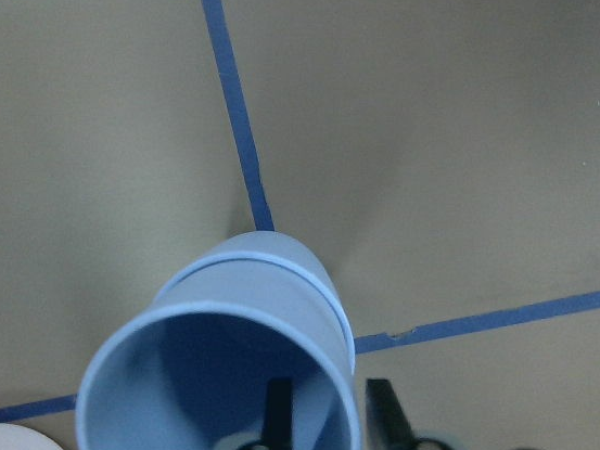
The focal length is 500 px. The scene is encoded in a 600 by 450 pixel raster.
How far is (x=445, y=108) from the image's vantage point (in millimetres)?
266

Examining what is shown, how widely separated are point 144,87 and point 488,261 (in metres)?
0.210

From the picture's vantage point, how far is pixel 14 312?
299mm

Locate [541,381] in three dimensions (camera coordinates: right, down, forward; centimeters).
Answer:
(13.8, 8.9, 28.9)

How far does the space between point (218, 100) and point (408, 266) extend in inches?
5.43

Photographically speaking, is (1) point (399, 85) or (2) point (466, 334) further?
(2) point (466, 334)

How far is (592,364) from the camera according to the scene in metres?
0.285

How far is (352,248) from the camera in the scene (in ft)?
0.923

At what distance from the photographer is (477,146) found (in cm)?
26.8

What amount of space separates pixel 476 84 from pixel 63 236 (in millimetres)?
243

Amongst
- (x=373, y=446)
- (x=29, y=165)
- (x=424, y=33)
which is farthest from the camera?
(x=29, y=165)

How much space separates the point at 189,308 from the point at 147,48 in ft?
0.613

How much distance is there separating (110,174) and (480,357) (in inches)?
9.18

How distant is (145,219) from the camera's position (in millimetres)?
285

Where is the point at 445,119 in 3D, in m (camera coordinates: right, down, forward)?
(0.076, -0.055, 0.266)

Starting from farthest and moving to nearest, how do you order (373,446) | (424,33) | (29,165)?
(29,165), (424,33), (373,446)

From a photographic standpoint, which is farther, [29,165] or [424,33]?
[29,165]

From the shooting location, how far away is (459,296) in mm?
283

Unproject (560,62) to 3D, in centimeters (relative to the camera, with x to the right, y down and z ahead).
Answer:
(13.2, -8.3, 25.9)

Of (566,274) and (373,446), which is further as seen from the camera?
(566,274)

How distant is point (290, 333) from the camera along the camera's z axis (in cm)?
13.1

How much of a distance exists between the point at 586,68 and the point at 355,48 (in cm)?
11.8

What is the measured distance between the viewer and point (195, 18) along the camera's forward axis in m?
0.264
